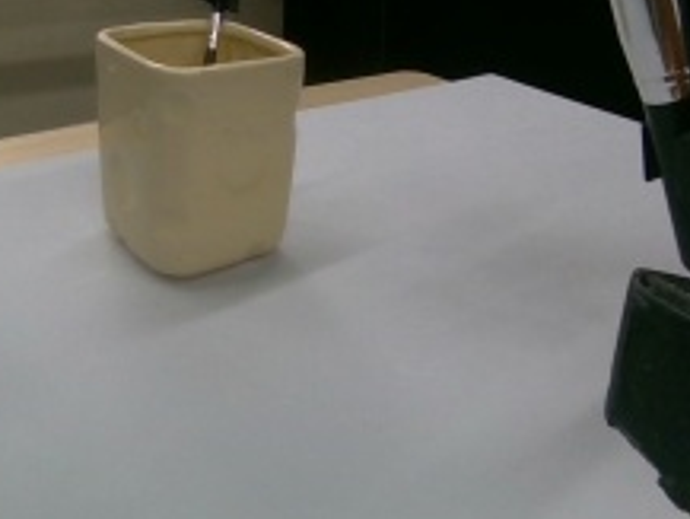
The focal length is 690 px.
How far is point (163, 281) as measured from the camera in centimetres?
33.6

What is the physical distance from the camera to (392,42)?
5.147 feet

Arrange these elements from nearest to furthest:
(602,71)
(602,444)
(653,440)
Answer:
(653,440), (602,444), (602,71)

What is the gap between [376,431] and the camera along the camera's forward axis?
271mm

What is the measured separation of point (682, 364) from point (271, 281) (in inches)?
10.81

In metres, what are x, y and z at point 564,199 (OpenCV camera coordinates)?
(0.141, -0.040, 0.488)

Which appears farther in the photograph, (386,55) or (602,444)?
(386,55)

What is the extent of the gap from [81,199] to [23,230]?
48 millimetres

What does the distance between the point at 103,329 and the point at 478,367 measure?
0.17m

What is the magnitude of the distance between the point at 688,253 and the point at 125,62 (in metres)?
0.24

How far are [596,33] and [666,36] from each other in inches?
40.87

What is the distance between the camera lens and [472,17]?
1380 millimetres

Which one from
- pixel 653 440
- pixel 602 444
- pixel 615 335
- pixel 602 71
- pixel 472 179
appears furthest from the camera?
pixel 602 71

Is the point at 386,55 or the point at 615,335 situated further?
the point at 386,55

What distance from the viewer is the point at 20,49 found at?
143.5 cm

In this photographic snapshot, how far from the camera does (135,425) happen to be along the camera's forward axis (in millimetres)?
250

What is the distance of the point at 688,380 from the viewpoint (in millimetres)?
86

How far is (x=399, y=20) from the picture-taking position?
1.53 m

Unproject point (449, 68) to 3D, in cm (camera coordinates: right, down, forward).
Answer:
(20.6, -39.1, 146.9)

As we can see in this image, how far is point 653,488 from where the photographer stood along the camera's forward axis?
27.0cm

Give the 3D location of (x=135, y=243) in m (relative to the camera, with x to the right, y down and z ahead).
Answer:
(-0.106, -0.008, 0.336)

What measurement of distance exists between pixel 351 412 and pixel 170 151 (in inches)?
5.29

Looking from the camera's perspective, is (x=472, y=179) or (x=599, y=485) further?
(x=472, y=179)
